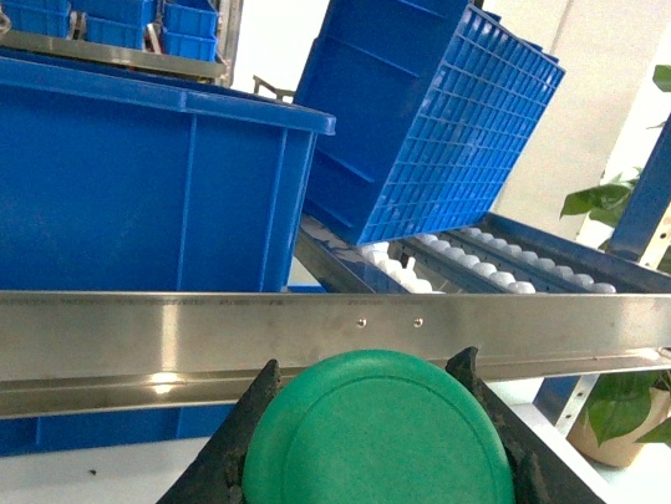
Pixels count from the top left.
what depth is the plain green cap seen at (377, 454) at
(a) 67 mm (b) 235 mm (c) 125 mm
(a) 67 mm
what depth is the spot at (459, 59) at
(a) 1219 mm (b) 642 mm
(b) 642 mm
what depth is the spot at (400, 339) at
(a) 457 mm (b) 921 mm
(a) 457 mm
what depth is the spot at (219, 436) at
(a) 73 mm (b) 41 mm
(a) 73 mm
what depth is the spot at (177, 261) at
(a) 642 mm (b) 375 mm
(b) 375 mm
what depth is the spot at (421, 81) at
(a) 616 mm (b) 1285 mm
(a) 616 mm
